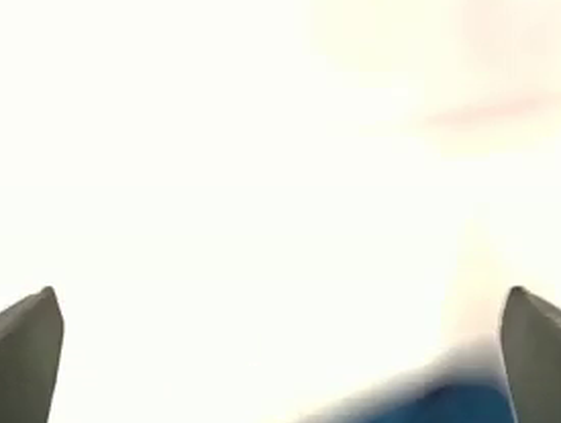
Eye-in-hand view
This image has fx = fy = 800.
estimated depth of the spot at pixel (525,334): 14 centimeters
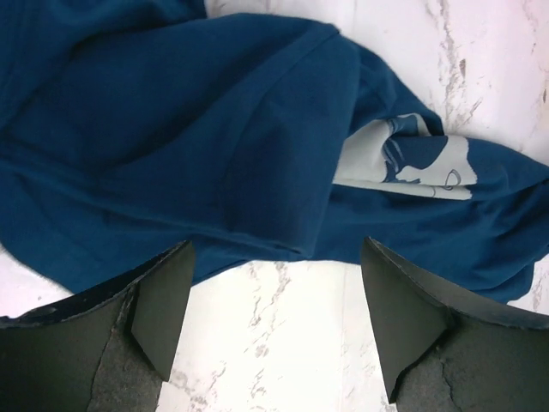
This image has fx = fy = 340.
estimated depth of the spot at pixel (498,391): 6 centimeters
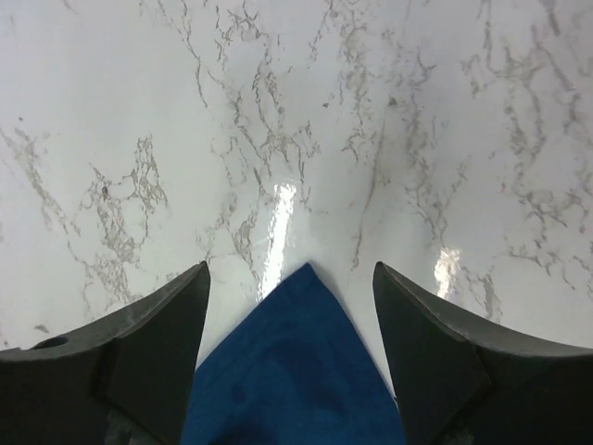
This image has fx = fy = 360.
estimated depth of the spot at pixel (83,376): 6 centimeters
